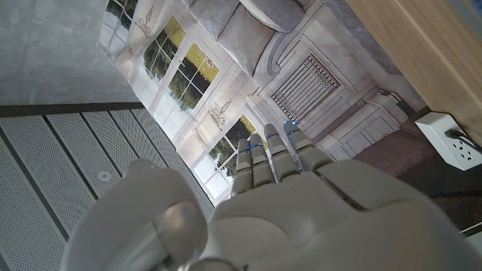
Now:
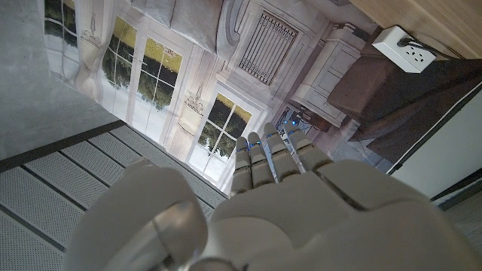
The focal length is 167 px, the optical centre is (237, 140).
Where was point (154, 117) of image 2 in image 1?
[175, 115]
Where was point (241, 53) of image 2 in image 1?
[276, 86]
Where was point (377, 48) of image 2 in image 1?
[420, 128]
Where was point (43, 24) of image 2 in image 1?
[107, 2]
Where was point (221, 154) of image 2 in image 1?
[228, 174]
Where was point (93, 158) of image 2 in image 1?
[108, 130]
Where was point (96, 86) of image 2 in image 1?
[133, 69]
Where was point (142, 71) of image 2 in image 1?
[179, 70]
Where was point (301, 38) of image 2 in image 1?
[341, 91]
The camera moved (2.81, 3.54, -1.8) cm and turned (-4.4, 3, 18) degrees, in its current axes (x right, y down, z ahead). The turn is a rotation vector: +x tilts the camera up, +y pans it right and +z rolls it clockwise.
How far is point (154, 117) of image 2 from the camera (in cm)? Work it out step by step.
Same point in image 1: (175, 115)
Lens distortion: small
With the camera's turn undone = (175, 115) rotated by (4.4, -3, -18) degrees = (157, 124)
Disparity in y = 124 - 117 = 7 px, too small to triangulate
Depth by eye ≈ 81.1 cm
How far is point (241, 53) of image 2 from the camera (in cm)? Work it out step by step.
Same point in image 1: (276, 86)
Lens distortion: small, but non-square pixels can throw off triangulation
Depth by eye ≈ 63.3 cm
